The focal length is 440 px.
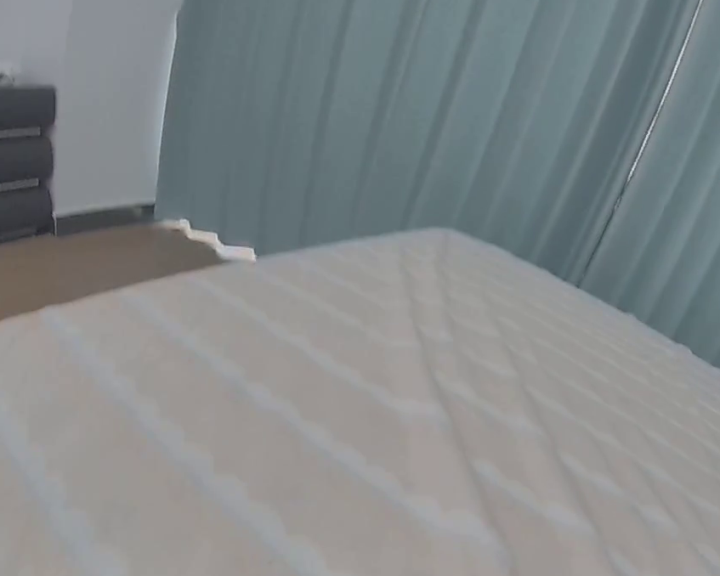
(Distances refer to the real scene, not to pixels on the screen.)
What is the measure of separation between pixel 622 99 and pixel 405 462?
1.112 m

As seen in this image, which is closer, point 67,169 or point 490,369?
point 490,369

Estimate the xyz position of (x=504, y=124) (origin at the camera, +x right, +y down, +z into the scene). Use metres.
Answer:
(0.373, -0.446, 1.142)

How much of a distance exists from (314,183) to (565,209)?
78.9 cm

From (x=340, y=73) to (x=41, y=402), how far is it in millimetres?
1345

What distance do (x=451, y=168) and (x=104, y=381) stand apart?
3.707 ft

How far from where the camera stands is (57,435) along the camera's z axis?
218mm

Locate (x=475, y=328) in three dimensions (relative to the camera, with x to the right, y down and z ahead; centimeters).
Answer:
(13.5, 4.5, 50.7)

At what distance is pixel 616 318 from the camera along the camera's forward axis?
79.2 cm

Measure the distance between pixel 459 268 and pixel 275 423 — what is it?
52.4 cm

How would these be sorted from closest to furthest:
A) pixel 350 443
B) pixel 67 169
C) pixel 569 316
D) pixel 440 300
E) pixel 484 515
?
pixel 484 515, pixel 350 443, pixel 440 300, pixel 569 316, pixel 67 169

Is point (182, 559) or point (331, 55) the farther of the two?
point (331, 55)

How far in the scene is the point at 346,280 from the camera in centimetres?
54.8

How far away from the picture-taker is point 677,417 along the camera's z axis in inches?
17.96

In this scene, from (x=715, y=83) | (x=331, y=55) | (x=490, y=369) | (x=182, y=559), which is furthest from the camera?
(x=331, y=55)

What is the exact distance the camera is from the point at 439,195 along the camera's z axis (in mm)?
1275

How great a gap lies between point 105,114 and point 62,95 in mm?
190

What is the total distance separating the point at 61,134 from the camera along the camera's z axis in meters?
1.449

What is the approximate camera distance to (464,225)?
1252mm

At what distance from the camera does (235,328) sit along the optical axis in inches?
14.98

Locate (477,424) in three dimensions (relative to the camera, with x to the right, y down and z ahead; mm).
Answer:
(92, 104, 322)

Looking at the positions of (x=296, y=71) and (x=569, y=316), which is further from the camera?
(x=296, y=71)

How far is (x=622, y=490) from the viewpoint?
0.292 m
